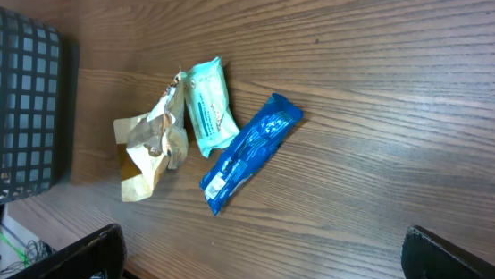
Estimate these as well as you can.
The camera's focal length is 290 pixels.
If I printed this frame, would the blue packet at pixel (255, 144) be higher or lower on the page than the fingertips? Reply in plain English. The blue packet at pixel (255, 144) is higher in the frame.
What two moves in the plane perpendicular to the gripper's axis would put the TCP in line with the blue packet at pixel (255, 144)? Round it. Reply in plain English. It's 1 centimetre to the left and 9 centimetres down in the gripper's frame.
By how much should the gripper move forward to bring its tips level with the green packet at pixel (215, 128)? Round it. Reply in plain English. Around 30 centimetres forward.
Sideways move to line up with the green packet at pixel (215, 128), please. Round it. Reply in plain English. 7 centimetres to the left or so.
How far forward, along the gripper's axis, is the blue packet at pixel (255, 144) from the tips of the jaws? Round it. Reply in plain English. 24 centimetres.
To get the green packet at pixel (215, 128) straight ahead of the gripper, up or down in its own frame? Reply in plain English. Move down.
